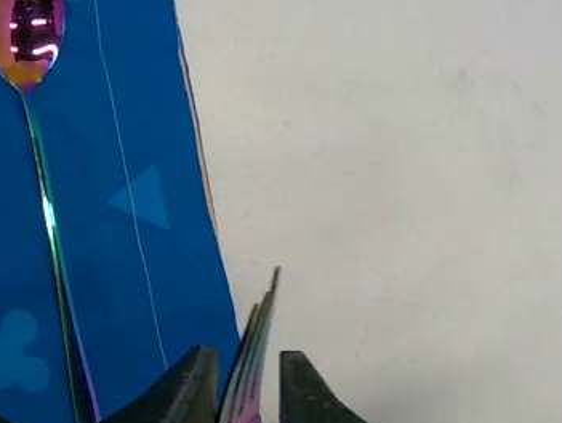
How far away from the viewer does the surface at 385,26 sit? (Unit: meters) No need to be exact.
0.42 m

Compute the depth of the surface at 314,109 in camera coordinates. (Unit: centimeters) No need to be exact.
37 cm

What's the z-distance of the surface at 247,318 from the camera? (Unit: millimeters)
326 mm

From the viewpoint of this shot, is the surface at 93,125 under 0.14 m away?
nope

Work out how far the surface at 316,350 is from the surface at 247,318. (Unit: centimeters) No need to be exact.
5 cm

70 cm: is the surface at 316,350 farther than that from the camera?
nope

